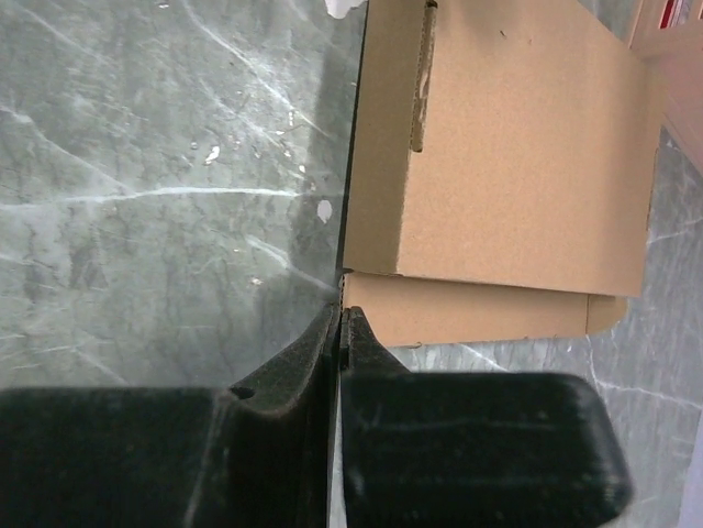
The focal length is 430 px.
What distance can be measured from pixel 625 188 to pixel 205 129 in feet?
0.719

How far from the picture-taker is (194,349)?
147mm

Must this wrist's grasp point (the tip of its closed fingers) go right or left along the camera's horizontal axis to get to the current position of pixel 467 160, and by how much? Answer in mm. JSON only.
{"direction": "right", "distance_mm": 41}

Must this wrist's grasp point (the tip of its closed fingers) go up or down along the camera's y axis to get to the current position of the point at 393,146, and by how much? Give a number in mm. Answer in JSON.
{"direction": "up", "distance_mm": 55}

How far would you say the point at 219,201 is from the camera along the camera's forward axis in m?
0.144

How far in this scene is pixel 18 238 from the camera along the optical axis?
11.4 centimetres

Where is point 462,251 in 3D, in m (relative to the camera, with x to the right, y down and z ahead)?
(0.038, -0.003, 0.157)

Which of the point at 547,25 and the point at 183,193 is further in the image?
the point at 547,25

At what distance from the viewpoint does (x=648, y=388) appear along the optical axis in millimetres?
409

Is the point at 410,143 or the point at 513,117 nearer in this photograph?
the point at 410,143

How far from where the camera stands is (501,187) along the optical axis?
0.168 meters

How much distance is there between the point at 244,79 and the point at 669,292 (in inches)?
16.92

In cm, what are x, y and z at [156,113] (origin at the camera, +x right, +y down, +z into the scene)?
(-6.1, -4.4, 12.9)

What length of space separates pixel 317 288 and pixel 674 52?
10.71 inches

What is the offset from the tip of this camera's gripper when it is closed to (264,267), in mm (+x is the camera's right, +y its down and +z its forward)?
(-32, -14, 8)

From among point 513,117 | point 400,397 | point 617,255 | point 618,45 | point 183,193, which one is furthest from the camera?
point 617,255

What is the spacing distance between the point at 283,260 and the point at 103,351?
0.065 metres

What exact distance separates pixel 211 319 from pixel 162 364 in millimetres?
21

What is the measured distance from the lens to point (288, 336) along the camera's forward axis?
16.8 centimetres

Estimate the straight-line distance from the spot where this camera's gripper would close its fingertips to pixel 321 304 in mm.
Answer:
28

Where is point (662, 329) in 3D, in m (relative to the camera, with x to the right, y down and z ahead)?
(0.290, 0.065, 0.408)

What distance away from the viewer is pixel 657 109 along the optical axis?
254 millimetres

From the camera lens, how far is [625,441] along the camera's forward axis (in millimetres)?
395

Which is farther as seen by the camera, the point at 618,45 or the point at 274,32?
the point at 618,45

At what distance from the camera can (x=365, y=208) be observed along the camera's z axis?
154 millimetres

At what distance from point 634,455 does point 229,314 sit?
442mm

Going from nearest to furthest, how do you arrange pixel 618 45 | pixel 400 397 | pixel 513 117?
pixel 400 397
pixel 513 117
pixel 618 45
